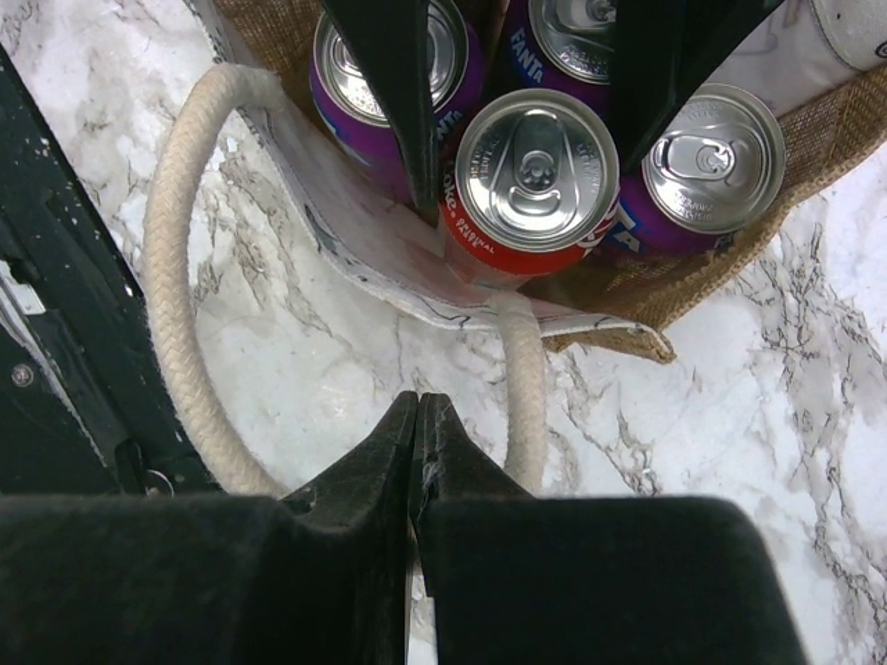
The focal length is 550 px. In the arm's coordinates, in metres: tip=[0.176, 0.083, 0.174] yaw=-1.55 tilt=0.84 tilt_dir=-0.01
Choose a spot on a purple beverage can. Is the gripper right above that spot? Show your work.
Purple beverage can: pixel (710, 176)
Going straight down, the gripper lands at: (420, 355)
Error right in the picture ≈ 0.105 m
Error up in the picture ≈ 0.072 m
Picture right, in the arm's axes = (cos(yaw), sin(yaw)) = (cos(-1.55), sin(-1.55)) = (0.021, -1.000)
Picture up, in the arm's axes = (-sin(yaw), cos(yaw)) = (1.000, 0.021)
Move = error right * picture right + error up * picture up = 0.105 * (0.021, -1.000) + 0.072 * (1.000, 0.021) = (0.074, -0.103) m
Target = tip + move = (0.176, 0.083) + (0.074, -0.103) = (0.250, -0.020) m
Distance to move = sqrt(0.074^2 + (-0.103)^2) = 0.127 m
Lined up (within 0.02 m)? 0.127 >= 0.02, so no
